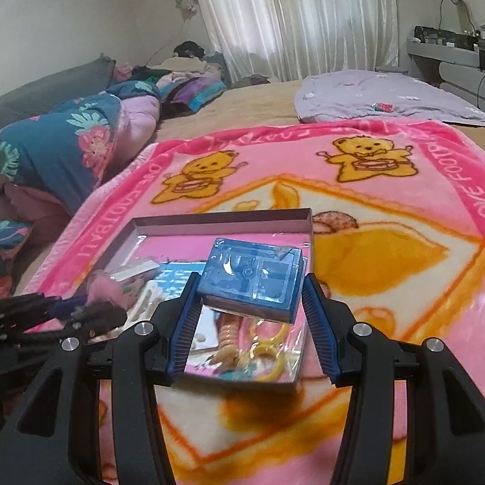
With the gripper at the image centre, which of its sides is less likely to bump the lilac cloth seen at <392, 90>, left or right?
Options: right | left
left
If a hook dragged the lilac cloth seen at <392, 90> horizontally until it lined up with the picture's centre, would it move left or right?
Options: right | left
left
